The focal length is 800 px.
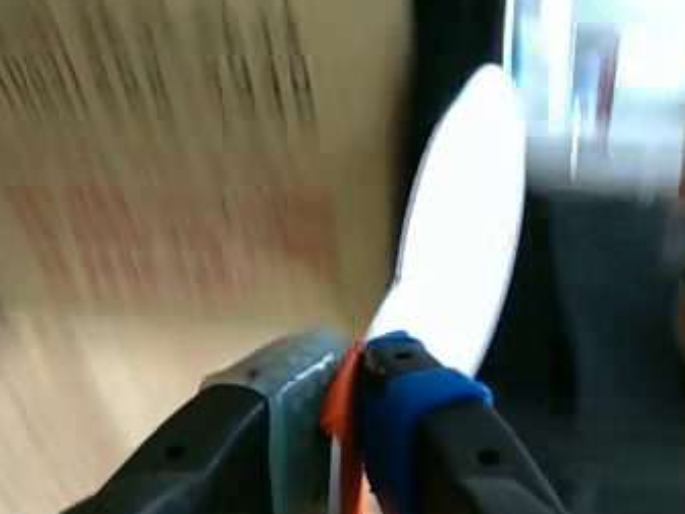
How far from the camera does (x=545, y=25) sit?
2.417 metres

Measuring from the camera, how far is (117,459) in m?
0.245

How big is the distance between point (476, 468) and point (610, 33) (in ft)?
8.893

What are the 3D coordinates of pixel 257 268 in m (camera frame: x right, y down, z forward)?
(-0.016, 0.003, 0.162)

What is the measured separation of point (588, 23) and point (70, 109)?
8.697 ft

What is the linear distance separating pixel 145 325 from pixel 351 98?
8.0 cm

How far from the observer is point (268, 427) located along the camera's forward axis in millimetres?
88

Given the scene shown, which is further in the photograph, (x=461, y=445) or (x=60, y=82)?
(x=60, y=82)

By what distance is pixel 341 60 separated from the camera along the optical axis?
0.127 meters

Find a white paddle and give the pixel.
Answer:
(459, 229)

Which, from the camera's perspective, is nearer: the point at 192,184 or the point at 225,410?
the point at 225,410

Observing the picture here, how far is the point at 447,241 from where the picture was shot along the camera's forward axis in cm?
14.7

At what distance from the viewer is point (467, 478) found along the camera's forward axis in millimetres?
74

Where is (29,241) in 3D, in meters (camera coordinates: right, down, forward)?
(-0.064, -0.003, 0.173)

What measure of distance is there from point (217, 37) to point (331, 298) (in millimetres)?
55

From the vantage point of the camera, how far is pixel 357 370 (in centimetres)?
10.6

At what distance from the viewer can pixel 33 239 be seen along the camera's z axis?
0.173 metres

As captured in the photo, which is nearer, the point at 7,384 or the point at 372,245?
the point at 372,245
